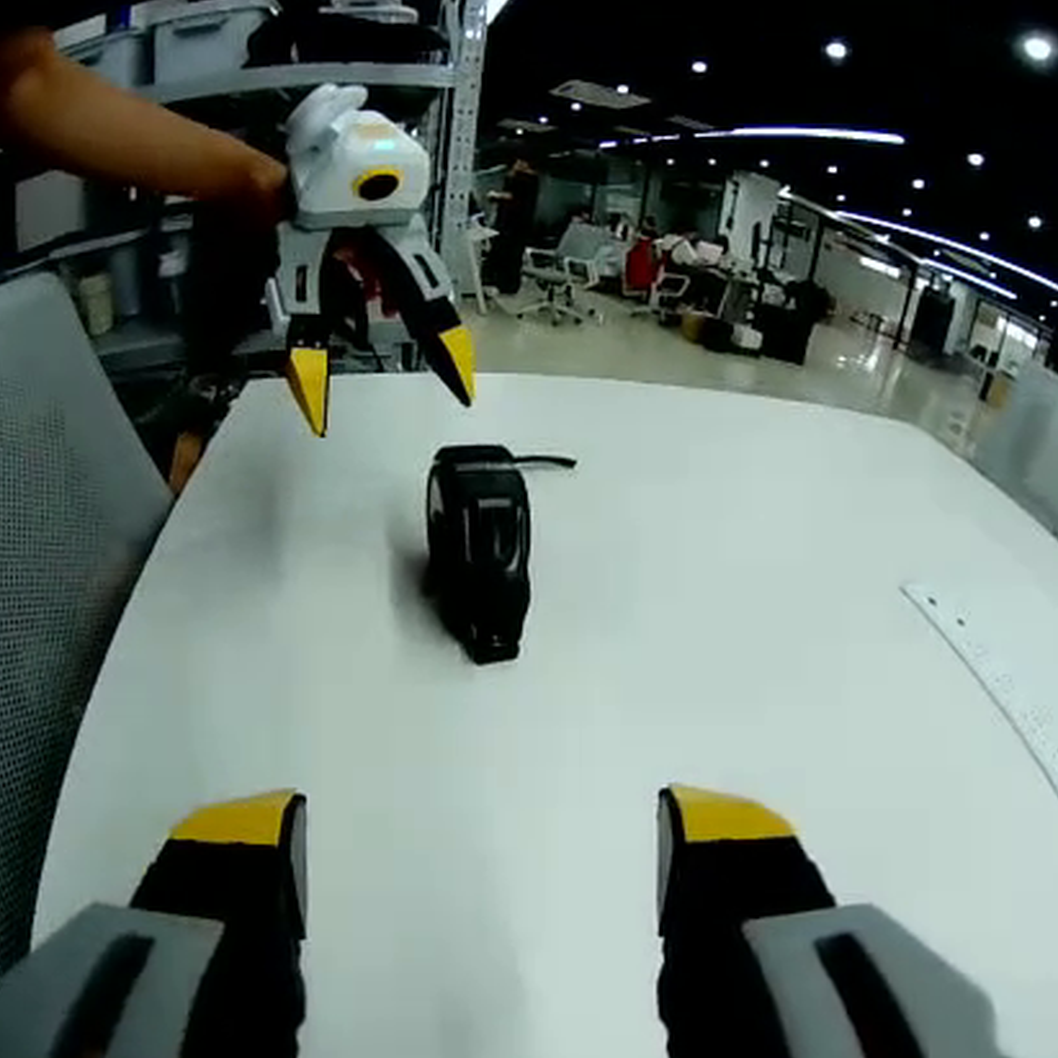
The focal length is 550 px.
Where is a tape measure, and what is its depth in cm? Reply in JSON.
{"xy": [482, 544], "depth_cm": 26.3}
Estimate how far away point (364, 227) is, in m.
0.283
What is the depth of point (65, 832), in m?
0.156
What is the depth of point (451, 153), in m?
0.840
